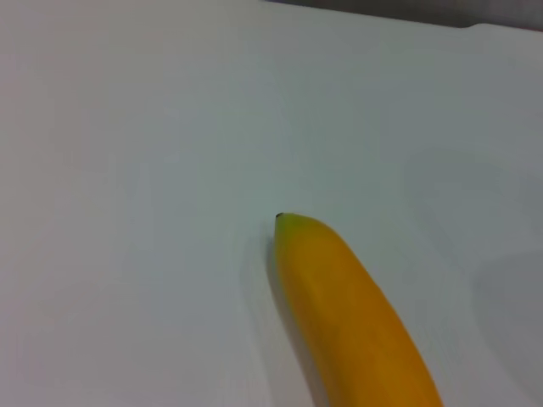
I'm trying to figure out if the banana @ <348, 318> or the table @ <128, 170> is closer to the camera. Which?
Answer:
the banana
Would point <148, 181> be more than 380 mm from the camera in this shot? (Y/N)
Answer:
N
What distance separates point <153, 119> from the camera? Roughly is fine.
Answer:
around 33 cm
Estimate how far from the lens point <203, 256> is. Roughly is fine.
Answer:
around 26 cm
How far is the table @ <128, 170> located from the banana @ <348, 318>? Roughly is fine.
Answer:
around 15 cm
